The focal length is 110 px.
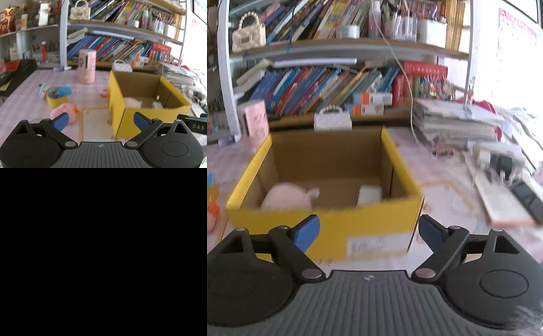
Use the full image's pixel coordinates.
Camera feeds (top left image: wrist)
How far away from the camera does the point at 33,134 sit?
0.192 ft

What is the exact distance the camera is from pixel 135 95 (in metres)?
0.45

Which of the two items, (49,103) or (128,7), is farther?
(128,7)

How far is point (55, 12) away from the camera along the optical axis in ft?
1.86

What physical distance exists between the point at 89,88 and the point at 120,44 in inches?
16.77

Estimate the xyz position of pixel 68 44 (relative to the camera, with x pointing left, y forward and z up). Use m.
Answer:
(0.240, 0.666, 0.280)

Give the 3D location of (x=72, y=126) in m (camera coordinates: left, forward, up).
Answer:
(0.092, 0.286, -0.125)

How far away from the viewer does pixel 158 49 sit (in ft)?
2.56

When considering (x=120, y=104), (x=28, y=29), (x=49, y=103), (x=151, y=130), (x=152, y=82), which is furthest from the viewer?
(x=28, y=29)

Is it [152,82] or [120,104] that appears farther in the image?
[152,82]

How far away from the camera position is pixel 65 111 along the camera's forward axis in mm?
280

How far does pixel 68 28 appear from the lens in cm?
76.7

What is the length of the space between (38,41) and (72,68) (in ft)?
1.68

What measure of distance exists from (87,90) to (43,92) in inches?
7.67

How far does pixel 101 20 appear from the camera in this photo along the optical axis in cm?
61.2

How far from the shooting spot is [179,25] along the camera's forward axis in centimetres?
63.1

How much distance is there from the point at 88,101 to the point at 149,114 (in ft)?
0.80
